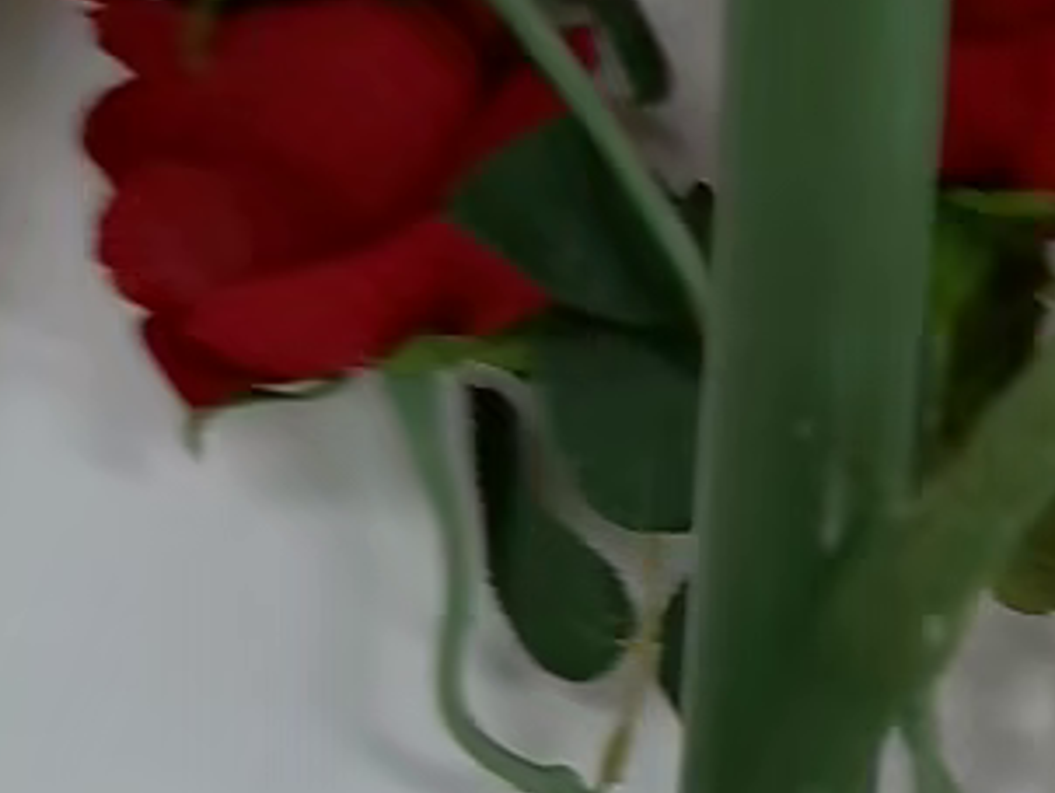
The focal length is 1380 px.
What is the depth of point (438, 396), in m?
0.250
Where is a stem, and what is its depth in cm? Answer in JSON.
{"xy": [420, 410], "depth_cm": 24.8}
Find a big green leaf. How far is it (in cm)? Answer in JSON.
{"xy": [571, 609], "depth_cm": 24.8}
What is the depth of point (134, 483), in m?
0.241
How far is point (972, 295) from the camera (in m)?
0.236
